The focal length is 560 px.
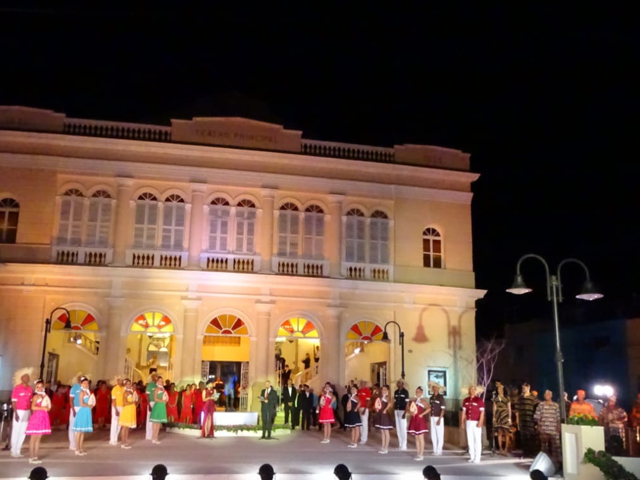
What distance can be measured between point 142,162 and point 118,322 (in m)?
6.81

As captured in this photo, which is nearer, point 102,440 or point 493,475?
point 493,475

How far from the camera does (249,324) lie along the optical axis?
23249mm

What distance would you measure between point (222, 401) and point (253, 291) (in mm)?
4621

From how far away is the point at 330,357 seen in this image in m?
23.6

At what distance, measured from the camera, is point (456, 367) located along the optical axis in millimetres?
25124

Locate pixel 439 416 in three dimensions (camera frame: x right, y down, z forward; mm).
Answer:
(3064, 4543, 14521)

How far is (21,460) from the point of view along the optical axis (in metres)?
11.9

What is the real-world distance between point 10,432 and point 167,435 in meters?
4.45

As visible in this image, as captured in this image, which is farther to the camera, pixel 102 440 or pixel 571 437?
pixel 102 440

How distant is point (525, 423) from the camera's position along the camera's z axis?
15.8 metres

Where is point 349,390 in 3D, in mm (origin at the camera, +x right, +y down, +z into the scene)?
(941, 4864, 18062)

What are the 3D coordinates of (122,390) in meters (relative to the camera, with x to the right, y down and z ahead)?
(-5.12, 3.91, 14.21)

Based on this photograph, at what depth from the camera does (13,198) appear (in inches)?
897

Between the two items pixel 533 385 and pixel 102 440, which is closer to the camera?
pixel 102 440

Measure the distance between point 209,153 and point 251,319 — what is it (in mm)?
7398

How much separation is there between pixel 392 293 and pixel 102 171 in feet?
44.2

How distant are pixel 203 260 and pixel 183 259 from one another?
0.82 meters

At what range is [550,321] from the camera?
33.6m

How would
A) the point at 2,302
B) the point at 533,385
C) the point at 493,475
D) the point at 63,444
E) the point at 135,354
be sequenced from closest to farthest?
1. the point at 493,475
2. the point at 63,444
3. the point at 2,302
4. the point at 135,354
5. the point at 533,385

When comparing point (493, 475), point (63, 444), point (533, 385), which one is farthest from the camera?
point (533, 385)

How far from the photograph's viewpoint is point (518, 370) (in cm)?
3536

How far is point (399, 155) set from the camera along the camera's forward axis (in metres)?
26.9
